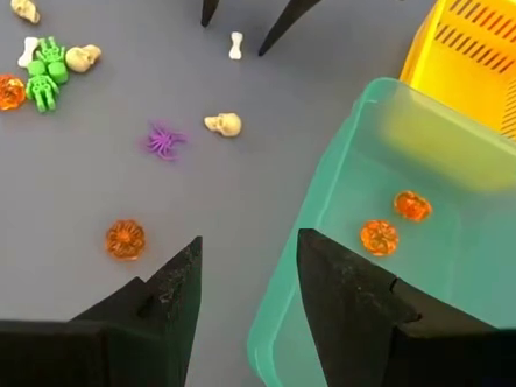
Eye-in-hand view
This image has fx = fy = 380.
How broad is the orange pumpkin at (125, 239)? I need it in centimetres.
2.2 centimetres.
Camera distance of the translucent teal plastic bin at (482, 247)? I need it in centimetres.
25.2 centimetres.
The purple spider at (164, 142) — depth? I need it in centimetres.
25.1 centimetres.
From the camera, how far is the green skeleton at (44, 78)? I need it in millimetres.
245 millimetres.
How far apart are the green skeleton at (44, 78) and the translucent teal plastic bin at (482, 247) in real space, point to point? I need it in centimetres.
31.3 centimetres.
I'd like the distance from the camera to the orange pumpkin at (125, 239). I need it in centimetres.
21.7 centimetres.
